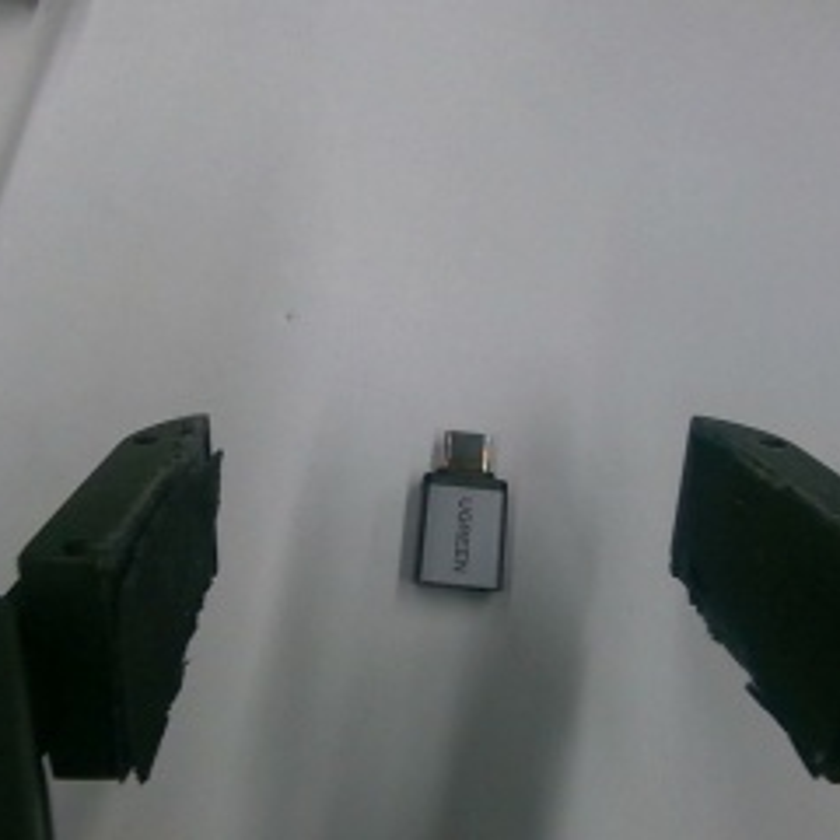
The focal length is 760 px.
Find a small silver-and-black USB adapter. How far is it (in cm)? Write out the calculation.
Position in the image: (460, 533)
Opposite edges: (460, 585), (468, 431)
Size in the image = sqrt((468 - 460)**2 + (585 - 431)**2) = 154 px
Actual size ~ 2.6 cm
Depth = focal length * actual size / size in the image = 760 * 2.6 / 154 = 12.8 cm
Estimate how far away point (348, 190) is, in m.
0.151
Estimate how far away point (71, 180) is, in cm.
15.0
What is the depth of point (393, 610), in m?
0.129
